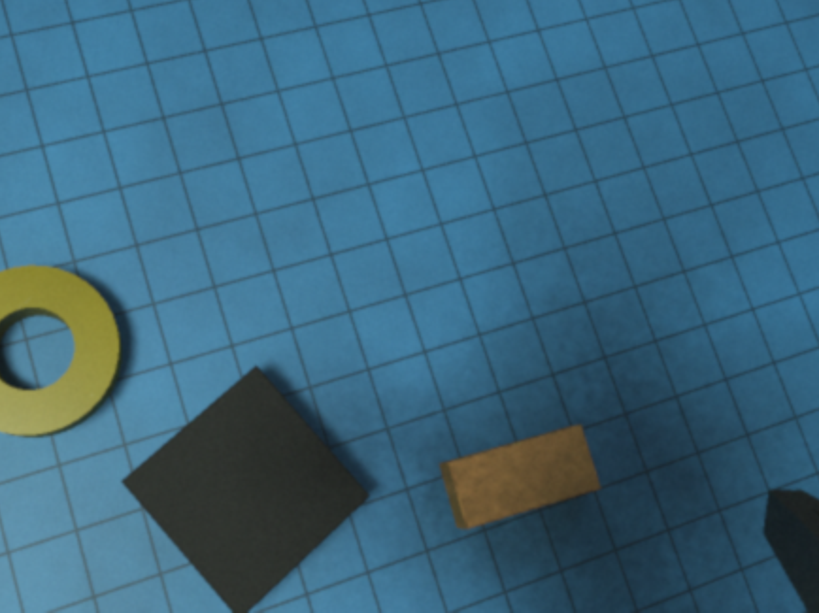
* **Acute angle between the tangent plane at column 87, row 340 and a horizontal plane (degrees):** 0°
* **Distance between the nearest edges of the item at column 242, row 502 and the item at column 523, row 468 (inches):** 1.4 in
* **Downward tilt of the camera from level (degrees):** 73°
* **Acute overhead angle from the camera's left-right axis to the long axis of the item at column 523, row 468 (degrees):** 16°
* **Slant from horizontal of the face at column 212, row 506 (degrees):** 0°
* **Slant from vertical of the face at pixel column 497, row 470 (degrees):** 90°
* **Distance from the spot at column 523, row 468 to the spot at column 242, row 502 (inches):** 4.6 in
